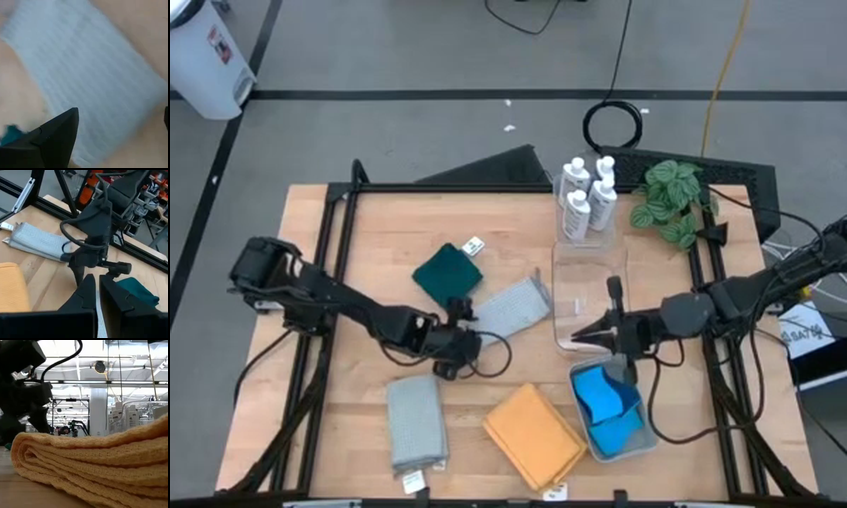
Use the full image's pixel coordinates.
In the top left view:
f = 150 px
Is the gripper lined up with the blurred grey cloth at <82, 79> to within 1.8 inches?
Yep.

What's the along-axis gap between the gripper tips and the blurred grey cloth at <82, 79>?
3.9 centimetres more.

